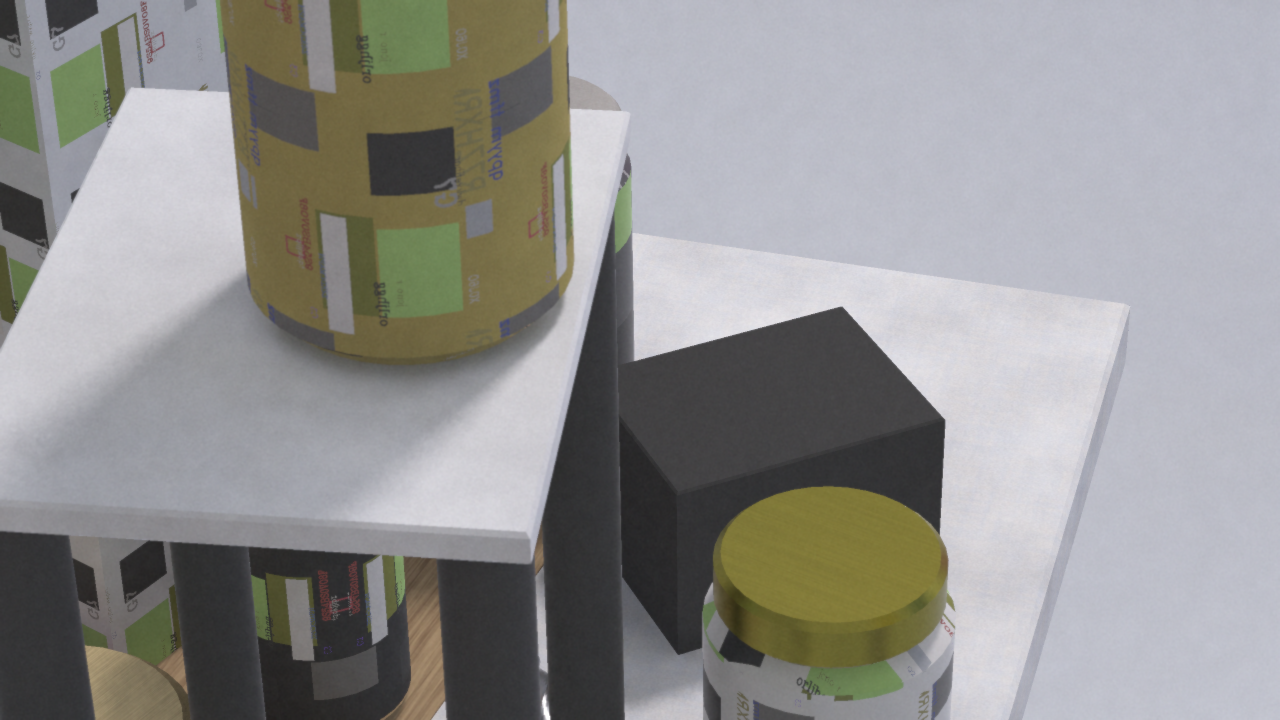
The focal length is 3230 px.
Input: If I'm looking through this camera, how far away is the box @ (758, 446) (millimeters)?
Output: The distance from the camera to the box @ (758, 446) is 994 millimeters.
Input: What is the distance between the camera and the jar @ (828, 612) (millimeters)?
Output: The image puts the jar @ (828, 612) at a depth of 811 millimeters.
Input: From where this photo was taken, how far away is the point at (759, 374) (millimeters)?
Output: The point at (759, 374) sits 1026 millimeters from the camera.
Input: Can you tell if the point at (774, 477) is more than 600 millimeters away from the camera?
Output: Yes.
